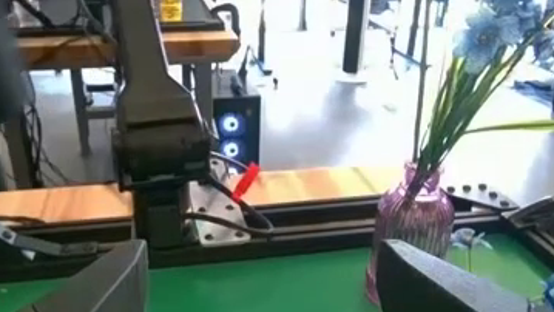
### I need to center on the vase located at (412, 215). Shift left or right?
right

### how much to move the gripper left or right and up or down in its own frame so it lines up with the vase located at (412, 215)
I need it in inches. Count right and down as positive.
[5.3, 4.3]

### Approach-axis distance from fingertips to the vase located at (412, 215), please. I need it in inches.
10.4

